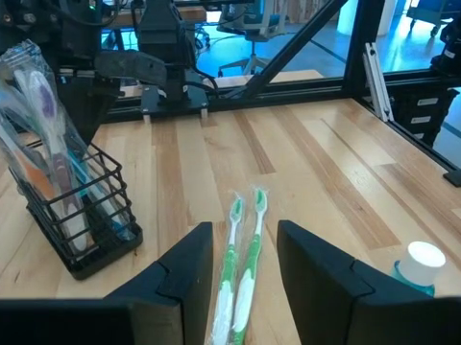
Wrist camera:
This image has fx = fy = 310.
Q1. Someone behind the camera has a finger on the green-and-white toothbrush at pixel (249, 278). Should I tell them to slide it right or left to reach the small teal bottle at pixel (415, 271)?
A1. right

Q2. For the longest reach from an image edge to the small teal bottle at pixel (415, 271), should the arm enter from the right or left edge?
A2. left

